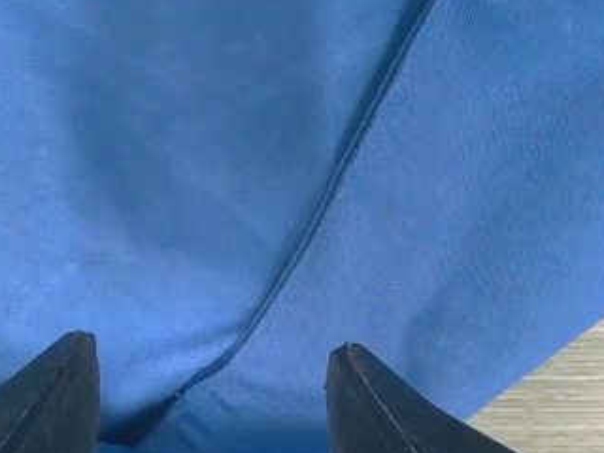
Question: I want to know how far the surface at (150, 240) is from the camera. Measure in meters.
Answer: 0.188

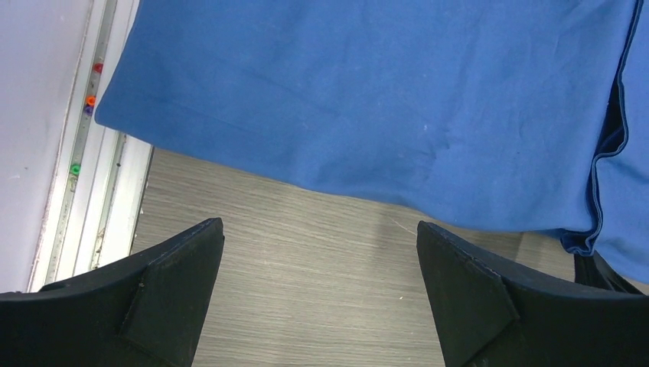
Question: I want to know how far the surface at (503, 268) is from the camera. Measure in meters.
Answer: 0.088

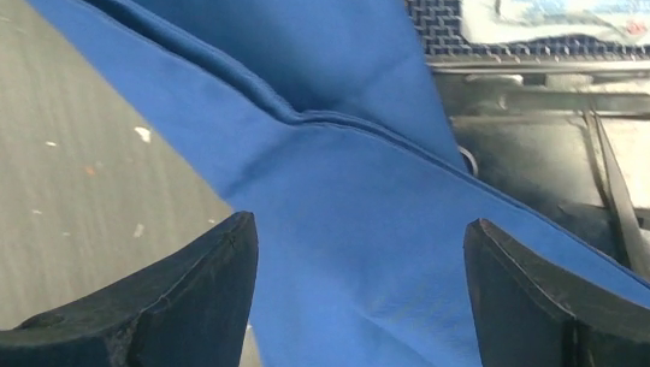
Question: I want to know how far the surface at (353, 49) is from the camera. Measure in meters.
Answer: 0.247

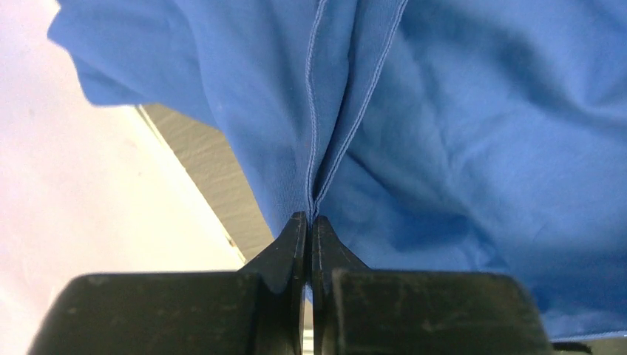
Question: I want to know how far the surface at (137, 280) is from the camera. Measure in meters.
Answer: 0.033

